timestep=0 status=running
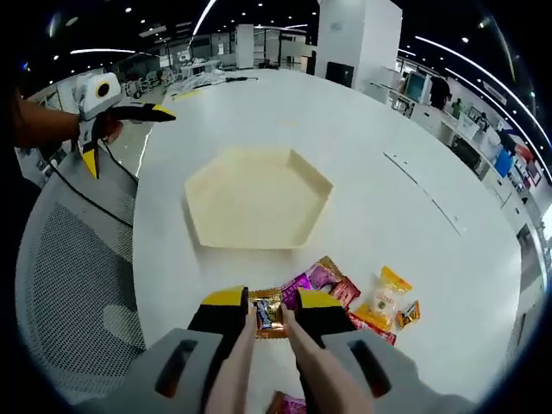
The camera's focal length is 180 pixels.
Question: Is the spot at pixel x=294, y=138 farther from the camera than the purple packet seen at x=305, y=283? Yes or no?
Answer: Yes

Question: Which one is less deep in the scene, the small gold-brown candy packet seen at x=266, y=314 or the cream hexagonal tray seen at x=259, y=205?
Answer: The small gold-brown candy packet

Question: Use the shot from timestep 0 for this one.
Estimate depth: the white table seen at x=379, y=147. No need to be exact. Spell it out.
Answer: Forty-two centimetres

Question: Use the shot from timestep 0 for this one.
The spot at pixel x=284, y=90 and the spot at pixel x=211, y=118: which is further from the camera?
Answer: The spot at pixel x=284, y=90

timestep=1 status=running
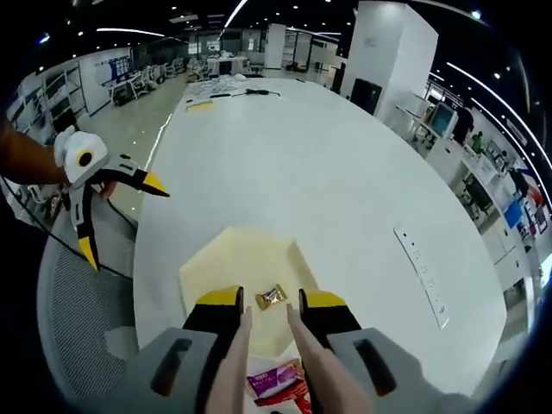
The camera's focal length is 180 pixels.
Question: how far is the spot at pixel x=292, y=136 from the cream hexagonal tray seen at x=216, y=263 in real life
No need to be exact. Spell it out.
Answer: Forty-nine centimetres

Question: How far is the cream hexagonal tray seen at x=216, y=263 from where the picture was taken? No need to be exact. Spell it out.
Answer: Twenty-eight centimetres

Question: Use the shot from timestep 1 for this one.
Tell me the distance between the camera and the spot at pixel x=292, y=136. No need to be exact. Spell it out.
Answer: Sixty centimetres

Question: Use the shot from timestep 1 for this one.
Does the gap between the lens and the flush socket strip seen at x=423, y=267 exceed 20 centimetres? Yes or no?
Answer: Yes

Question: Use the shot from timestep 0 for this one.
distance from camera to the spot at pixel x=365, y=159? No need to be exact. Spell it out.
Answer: Thirty-seven centimetres

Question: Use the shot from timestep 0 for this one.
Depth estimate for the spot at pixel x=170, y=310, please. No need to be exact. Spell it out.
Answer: Seventeen centimetres

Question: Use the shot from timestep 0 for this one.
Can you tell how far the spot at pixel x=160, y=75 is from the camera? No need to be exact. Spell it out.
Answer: Four hundred forty-five centimetres

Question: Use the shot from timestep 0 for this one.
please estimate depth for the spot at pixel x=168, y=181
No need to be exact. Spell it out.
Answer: Thirty-one centimetres

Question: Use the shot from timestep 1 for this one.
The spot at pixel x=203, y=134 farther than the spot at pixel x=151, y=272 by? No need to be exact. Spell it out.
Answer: Thirty-one centimetres

